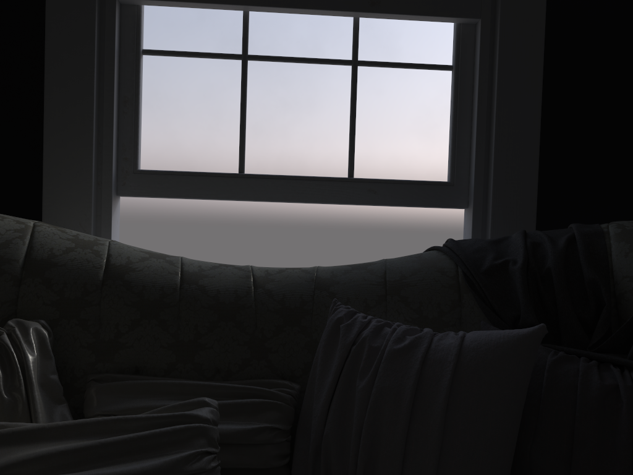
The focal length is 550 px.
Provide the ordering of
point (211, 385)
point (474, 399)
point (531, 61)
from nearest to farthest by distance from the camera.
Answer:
point (474, 399), point (211, 385), point (531, 61)

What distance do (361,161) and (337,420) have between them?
1183 mm

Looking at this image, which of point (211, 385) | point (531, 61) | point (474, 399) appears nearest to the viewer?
point (474, 399)

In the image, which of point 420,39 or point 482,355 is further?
point 420,39

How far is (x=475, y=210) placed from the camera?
2112mm

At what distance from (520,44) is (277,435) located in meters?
1.67

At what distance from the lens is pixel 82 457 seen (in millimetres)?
1039

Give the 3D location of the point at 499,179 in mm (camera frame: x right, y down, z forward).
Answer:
(694, -261, 2083)

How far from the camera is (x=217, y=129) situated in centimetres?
212

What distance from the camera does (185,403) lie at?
1233 mm

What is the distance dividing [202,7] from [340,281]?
121cm

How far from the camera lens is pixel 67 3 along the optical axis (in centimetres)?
197

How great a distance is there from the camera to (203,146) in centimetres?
212

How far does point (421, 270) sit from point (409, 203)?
0.60m

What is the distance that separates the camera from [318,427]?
126cm

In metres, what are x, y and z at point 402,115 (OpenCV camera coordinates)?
(0.34, -0.52, 2.16)

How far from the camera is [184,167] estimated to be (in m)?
2.12

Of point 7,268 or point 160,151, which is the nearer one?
point 7,268

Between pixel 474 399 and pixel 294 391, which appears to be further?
pixel 294 391

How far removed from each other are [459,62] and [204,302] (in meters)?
1.38

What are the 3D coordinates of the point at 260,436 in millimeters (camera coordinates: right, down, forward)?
(-132, 442, 1289)

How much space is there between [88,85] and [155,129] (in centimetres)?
28

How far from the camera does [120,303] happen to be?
148cm
